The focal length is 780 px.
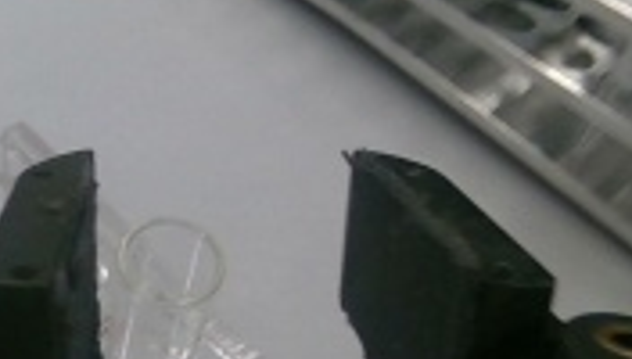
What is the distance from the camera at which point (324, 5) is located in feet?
1.085

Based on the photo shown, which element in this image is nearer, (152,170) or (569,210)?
(152,170)

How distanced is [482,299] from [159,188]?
0.190 metres

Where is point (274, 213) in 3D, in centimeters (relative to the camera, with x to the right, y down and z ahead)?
(-1.5, 1.1, 26.2)

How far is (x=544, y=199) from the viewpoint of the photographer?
300 millimetres

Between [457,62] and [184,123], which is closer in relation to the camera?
[184,123]

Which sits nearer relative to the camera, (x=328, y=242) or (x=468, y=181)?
(x=328, y=242)

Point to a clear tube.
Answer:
[163,314]

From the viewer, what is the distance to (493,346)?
0.266ft

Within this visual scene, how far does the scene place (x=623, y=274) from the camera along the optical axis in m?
0.284

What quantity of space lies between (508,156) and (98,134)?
0.496 feet

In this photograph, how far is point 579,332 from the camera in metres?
0.078

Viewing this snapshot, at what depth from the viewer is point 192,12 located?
1.078 ft

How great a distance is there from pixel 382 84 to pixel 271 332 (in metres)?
0.131

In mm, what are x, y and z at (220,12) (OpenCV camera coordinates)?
(-41, -71, 333)

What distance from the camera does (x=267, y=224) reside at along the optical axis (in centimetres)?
25.9

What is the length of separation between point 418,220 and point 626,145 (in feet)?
0.653

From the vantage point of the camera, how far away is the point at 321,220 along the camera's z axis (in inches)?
10.47
